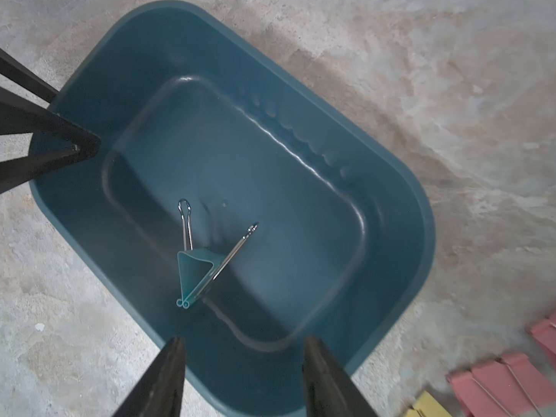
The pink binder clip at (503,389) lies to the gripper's right.
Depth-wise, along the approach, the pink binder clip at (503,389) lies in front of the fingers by 4 cm.
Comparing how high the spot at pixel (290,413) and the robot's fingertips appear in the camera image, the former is lower.
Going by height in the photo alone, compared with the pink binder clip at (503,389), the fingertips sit higher.
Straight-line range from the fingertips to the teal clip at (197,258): 8 cm.
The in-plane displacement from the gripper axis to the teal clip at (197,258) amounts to 3 cm left and 2 cm down.
